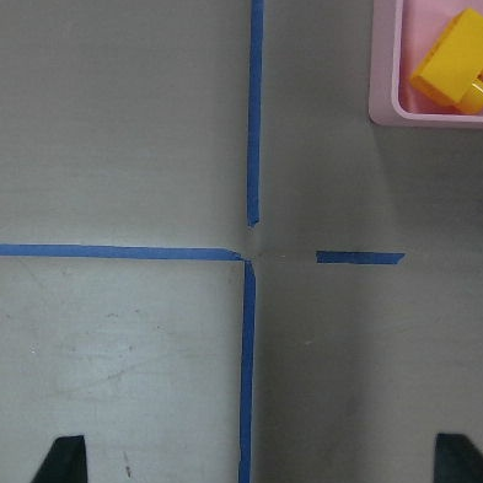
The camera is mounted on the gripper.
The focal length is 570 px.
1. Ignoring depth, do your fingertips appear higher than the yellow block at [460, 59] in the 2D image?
No
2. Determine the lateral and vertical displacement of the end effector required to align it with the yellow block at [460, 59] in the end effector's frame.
Right 17.2 cm, up 16.3 cm
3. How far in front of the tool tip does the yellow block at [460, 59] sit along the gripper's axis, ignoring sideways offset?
~29.3 cm
